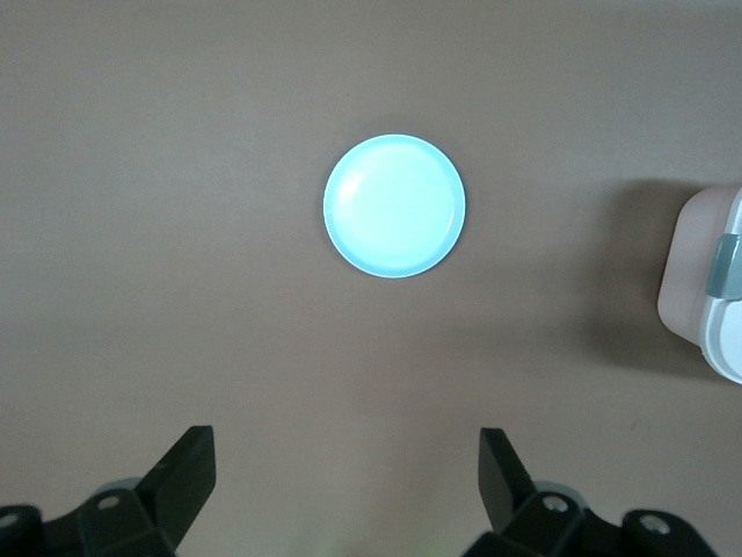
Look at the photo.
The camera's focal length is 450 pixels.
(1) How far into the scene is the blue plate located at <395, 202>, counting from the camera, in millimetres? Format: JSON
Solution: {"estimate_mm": 599}
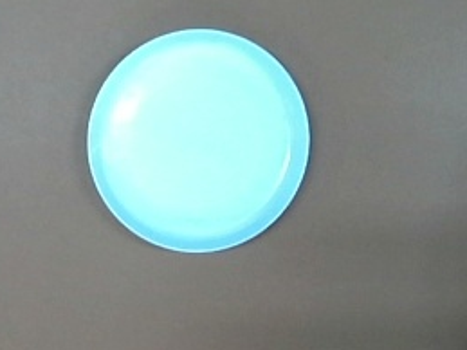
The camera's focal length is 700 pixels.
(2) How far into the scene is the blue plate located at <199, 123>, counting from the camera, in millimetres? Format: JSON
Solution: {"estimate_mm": 597}
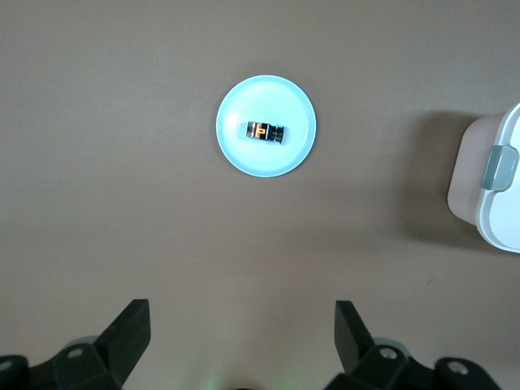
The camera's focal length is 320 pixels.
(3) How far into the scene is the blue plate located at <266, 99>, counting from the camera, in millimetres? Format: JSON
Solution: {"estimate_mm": 587}
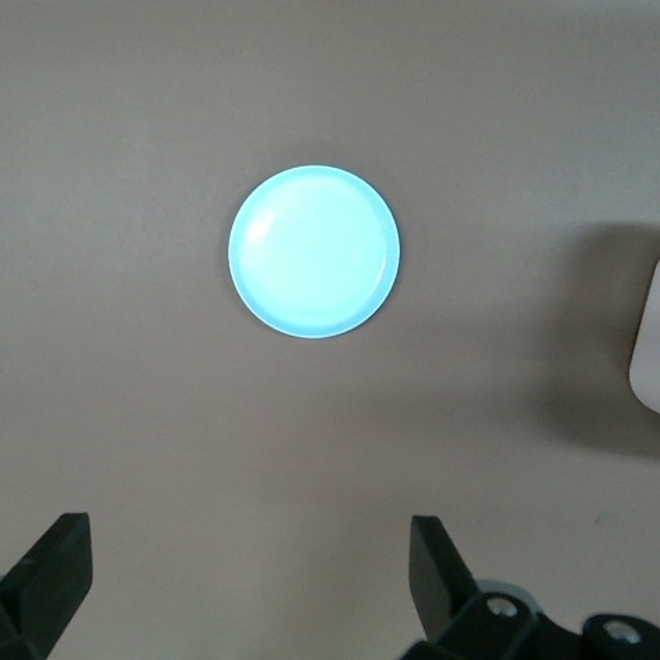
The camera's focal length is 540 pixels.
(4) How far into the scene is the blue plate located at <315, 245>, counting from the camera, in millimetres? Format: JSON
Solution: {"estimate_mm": 600}
